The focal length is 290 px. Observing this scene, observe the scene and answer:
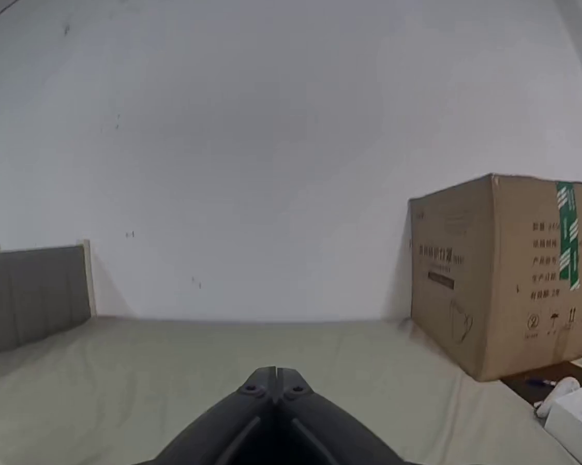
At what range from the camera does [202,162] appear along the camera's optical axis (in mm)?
1240

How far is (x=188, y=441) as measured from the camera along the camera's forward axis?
60 mm

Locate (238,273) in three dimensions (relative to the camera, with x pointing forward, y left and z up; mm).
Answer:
(1230, 224, -175)

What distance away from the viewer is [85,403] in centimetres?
47.8

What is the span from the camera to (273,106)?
1.22 metres

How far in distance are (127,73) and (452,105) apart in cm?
162.9

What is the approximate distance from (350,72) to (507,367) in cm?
125.6

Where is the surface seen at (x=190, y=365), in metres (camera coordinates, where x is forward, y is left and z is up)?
(0.753, 0.285, -0.379)

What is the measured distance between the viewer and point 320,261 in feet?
3.97

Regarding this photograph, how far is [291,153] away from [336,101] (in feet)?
1.03

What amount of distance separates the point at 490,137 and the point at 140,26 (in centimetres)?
191.1

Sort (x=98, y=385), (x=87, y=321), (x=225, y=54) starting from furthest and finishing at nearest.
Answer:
(x=225, y=54), (x=87, y=321), (x=98, y=385)

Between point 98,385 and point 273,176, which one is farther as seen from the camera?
point 273,176

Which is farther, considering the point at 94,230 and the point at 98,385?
the point at 94,230

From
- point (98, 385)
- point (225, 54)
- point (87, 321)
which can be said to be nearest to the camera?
point (98, 385)

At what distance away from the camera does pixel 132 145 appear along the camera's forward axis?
126.2 cm

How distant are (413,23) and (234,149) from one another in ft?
3.63

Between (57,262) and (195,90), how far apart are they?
1008 mm

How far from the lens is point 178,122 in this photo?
1247mm

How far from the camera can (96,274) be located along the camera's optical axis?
1271mm

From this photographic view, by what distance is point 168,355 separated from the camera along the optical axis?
31.77 inches

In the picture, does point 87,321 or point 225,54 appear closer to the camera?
point 87,321

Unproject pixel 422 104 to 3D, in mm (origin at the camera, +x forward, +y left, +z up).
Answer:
(1172, -594, 580)
